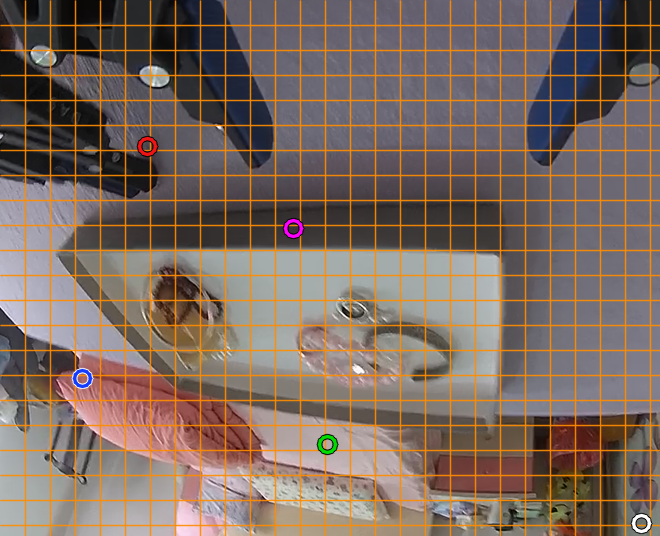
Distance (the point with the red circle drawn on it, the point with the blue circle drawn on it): 1.51m.
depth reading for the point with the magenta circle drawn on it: 0.22m.
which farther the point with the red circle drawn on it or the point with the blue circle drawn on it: The point with the blue circle drawn on it.
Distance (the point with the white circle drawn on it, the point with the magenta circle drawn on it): 1.75m.
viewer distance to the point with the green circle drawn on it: 1.41m.
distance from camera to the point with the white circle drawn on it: 1.05m.
